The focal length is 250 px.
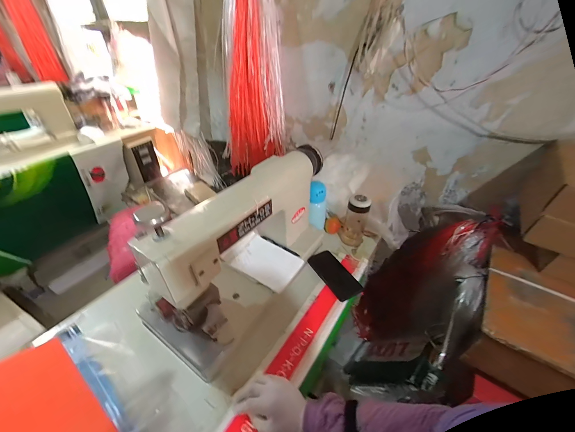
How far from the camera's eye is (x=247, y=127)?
1.114 m

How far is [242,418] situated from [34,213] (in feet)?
4.865

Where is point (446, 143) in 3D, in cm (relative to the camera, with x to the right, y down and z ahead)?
(54.3, -24.9, 86.8)

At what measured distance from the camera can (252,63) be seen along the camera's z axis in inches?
38.71

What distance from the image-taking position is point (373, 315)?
1.251 m

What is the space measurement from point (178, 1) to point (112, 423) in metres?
1.478

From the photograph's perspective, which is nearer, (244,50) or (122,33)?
(244,50)

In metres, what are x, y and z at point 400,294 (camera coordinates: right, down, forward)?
(0.510, 0.351, 1.138)

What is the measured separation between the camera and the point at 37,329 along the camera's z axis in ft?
3.472

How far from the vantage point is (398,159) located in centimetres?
96.6

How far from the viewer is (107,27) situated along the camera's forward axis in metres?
1.511

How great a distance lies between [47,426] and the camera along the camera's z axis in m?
0.419

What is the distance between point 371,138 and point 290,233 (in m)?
0.557

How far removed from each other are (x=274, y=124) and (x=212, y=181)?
757 millimetres

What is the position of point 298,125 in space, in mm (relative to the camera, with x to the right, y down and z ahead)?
(51, -410, 1144)

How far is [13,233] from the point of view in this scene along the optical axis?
1.237 m

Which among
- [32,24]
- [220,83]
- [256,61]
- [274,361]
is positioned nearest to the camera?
[274,361]

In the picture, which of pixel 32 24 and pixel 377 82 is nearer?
pixel 377 82

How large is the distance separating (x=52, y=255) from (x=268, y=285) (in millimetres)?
1499

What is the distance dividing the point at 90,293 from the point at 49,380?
1117 millimetres

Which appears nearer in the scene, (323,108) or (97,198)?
(323,108)

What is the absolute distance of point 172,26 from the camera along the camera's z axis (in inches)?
46.36

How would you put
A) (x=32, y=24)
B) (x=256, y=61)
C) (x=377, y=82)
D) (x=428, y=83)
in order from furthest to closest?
(x=32, y=24)
(x=256, y=61)
(x=377, y=82)
(x=428, y=83)
